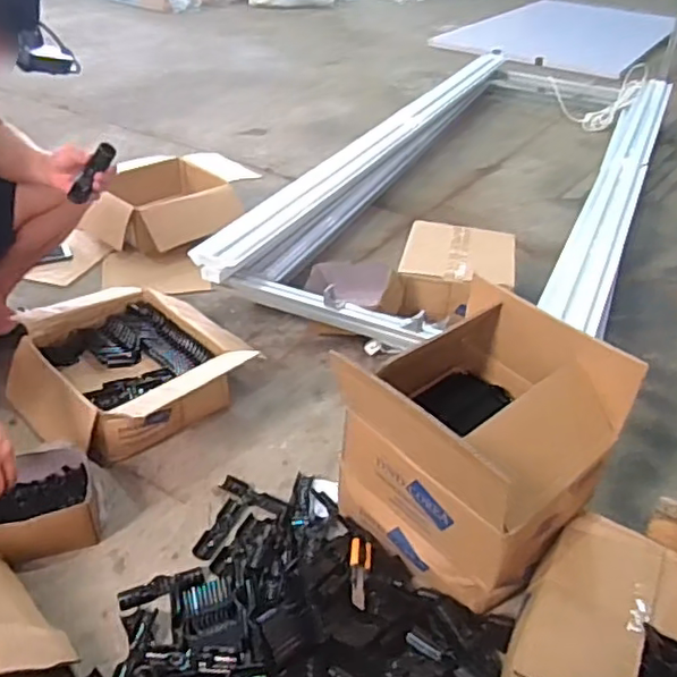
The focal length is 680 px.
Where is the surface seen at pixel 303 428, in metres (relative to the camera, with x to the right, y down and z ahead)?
(-0.070, 0.179, 1.365)

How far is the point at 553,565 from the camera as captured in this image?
99.6 centimetres

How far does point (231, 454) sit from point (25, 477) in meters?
0.360

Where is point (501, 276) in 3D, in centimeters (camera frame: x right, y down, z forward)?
(38.7, -14.8, 161.8)

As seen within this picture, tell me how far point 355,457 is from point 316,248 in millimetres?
905

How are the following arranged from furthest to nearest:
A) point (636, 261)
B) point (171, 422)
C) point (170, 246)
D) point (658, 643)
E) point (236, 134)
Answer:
point (236, 134), point (636, 261), point (170, 246), point (171, 422), point (658, 643)

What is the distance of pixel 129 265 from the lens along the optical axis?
6.127ft

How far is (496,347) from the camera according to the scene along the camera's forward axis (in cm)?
111.8

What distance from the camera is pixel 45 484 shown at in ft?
3.821

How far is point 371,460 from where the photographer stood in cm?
103.0

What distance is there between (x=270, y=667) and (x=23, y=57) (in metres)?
0.964

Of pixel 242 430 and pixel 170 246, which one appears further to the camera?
pixel 170 246

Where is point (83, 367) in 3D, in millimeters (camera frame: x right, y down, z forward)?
(-515, 59, 1373)

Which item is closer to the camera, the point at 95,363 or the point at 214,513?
the point at 214,513

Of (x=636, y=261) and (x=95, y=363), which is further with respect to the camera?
(x=636, y=261)

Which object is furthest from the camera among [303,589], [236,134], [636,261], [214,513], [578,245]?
[236,134]

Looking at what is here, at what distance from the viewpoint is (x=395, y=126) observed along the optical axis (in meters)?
2.179

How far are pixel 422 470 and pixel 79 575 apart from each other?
1.839 ft

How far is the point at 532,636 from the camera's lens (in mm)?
920

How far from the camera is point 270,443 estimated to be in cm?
133.0

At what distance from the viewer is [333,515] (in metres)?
1.174

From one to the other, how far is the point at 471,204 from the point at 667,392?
1.066m

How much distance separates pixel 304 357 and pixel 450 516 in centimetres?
67.7
